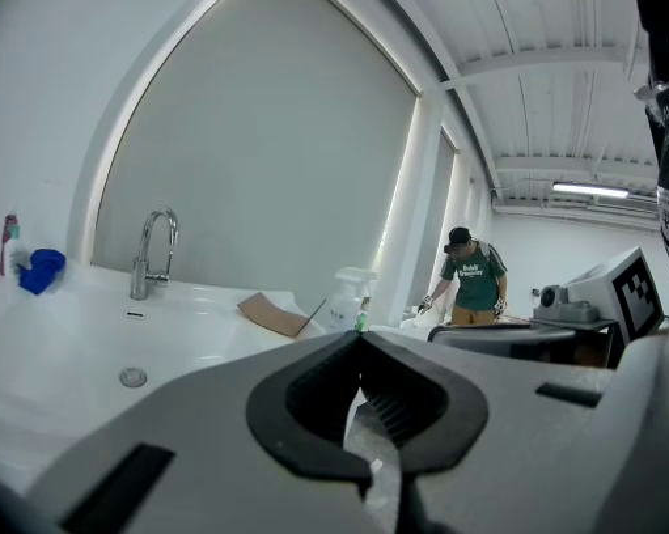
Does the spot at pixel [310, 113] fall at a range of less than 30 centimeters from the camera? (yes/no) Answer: No
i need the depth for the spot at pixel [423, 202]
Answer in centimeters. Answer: 136.0
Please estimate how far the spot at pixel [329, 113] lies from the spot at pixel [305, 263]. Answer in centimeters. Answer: 84.8
